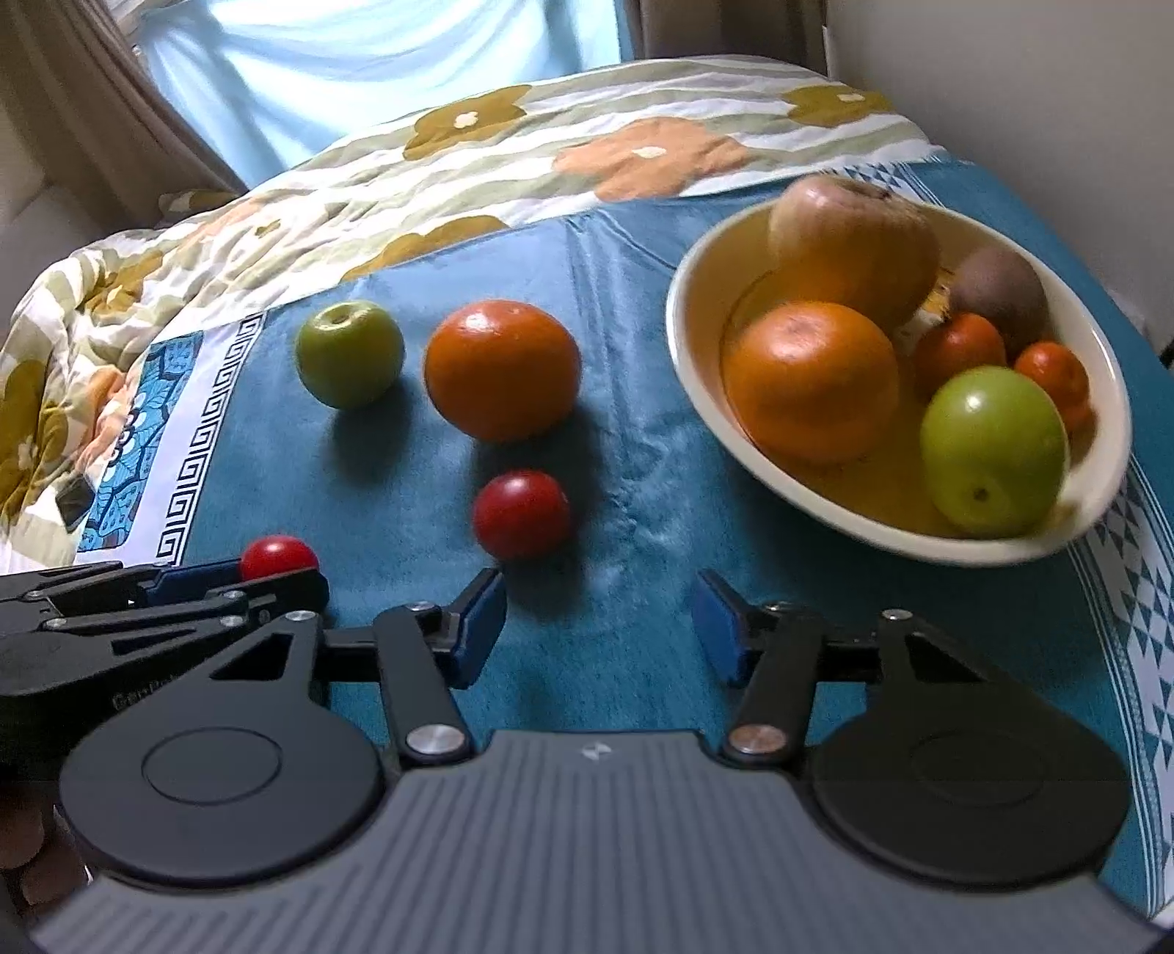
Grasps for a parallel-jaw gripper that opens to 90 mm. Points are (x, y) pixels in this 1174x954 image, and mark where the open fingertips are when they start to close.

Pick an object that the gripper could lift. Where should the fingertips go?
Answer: [[419, 433], [605, 350]]

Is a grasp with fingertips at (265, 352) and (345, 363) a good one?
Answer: No

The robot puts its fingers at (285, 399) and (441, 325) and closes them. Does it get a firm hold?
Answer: Yes

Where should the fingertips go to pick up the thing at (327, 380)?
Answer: [[299, 415], [421, 326]]

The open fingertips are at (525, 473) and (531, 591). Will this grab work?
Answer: Yes

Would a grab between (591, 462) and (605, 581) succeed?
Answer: No

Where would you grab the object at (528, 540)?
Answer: [[451, 528], [610, 519]]

